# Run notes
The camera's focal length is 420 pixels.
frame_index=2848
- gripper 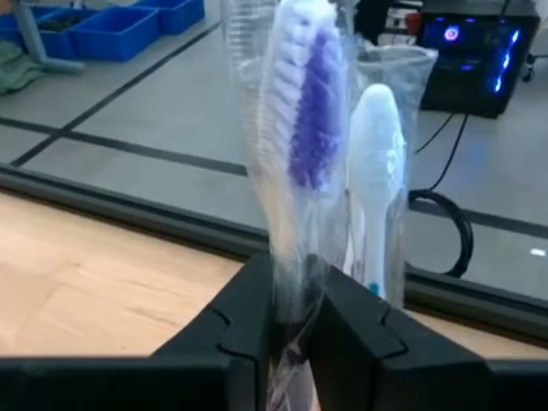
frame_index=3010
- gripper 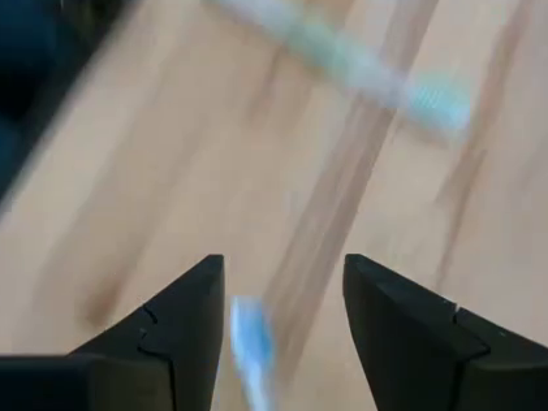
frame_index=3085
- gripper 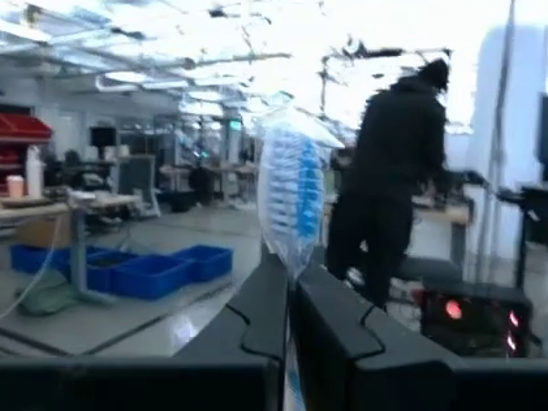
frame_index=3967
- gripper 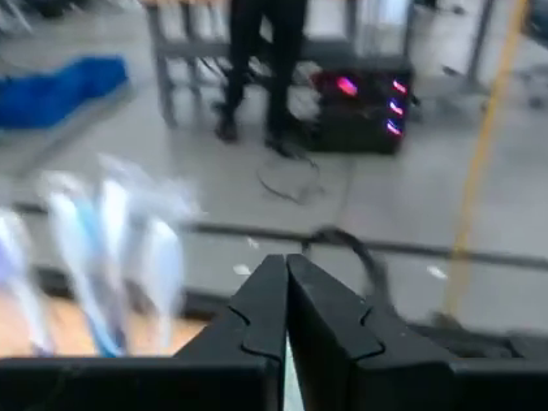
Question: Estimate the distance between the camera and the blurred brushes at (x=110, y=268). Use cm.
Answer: 18.9 cm

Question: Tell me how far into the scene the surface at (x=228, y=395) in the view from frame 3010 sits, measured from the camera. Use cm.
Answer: 19.2 cm

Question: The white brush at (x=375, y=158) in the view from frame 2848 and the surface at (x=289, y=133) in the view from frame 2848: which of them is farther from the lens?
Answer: The white brush at (x=375, y=158) in the view from frame 2848

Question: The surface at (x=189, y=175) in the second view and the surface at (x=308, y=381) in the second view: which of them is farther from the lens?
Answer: The surface at (x=189, y=175) in the second view

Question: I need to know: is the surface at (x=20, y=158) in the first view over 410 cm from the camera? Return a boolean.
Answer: False

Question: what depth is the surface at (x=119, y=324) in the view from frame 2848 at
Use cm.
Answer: 26.5 cm

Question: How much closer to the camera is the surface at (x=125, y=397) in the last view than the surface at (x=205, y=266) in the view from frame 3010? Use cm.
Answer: 6.0 cm

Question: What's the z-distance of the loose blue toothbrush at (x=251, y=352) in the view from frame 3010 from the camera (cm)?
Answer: 19.7 cm

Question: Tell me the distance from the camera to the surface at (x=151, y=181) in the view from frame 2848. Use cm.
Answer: 177.4 cm

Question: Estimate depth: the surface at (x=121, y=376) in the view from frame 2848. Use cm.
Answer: 3.4 cm

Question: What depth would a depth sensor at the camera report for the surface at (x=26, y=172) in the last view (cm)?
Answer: 228.1 cm

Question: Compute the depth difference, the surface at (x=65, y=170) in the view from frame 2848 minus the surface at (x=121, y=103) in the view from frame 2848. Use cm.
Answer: -49.3 cm

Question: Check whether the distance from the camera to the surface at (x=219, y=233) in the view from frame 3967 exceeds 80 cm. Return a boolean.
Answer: True

